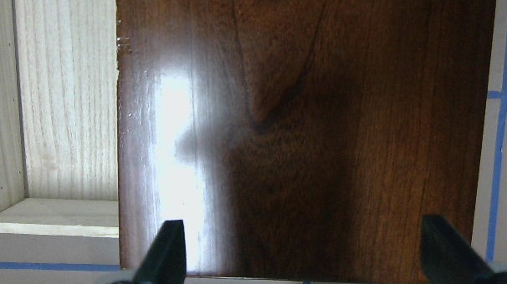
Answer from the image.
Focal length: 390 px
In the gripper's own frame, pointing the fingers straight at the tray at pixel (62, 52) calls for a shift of 26.8 centimetres left and 6.7 centimetres up.
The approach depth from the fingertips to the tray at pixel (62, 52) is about 32.4 centimetres.
